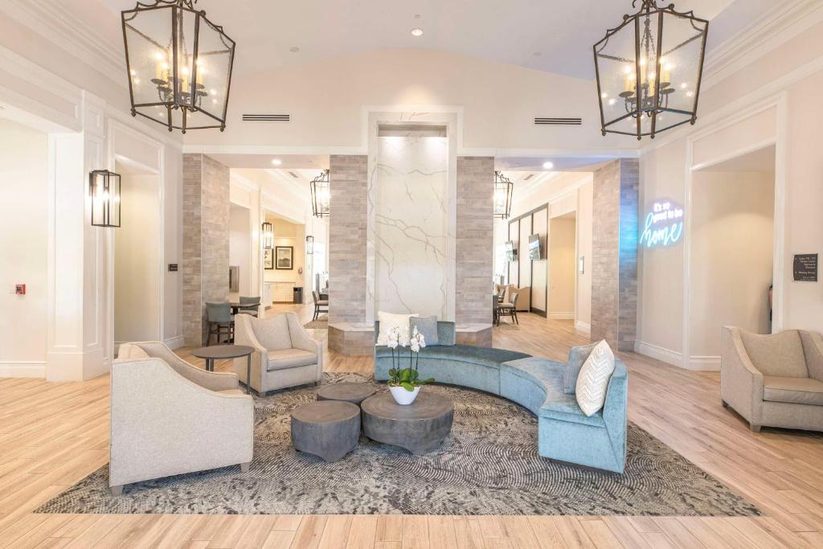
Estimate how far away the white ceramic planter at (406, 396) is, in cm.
340.6
